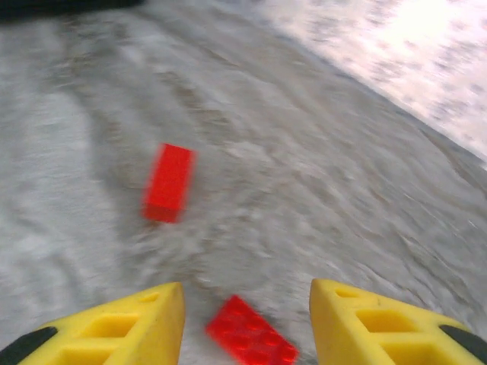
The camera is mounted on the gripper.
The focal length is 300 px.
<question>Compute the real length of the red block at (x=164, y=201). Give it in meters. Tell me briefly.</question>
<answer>End to end, the red block at (x=164, y=201) spans about 0.065 m.</answer>
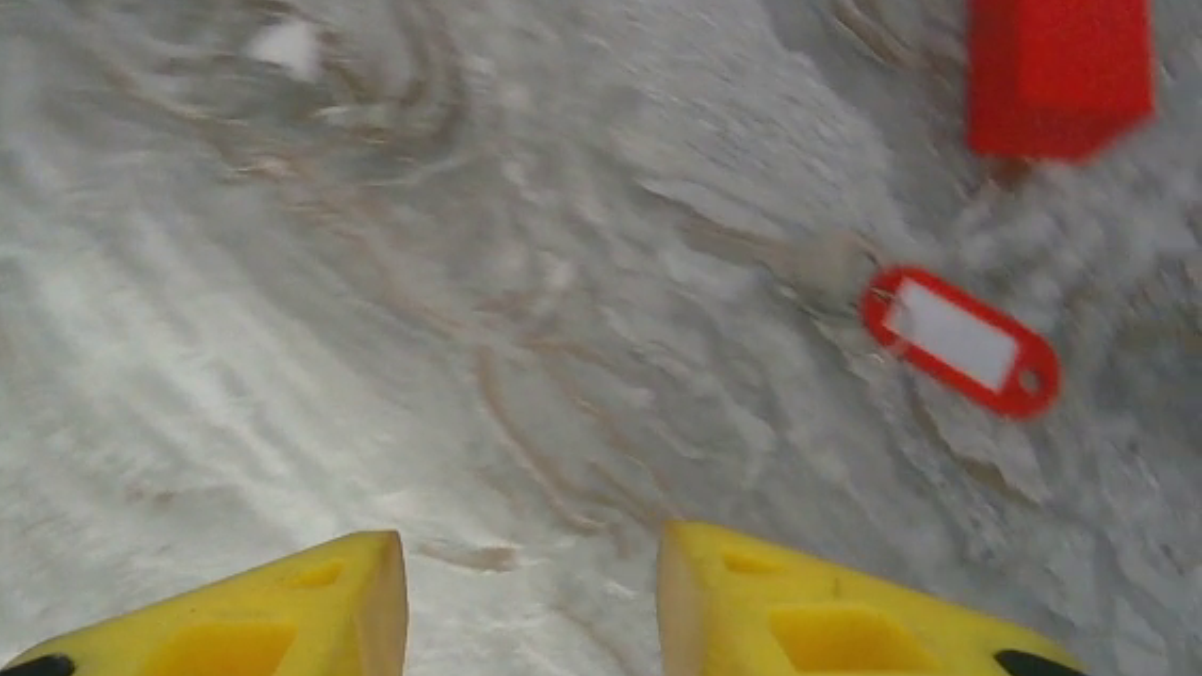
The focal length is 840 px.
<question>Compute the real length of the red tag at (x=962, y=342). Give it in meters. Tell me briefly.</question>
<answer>End to end, the red tag at (x=962, y=342) spans about 0.048 m.</answer>
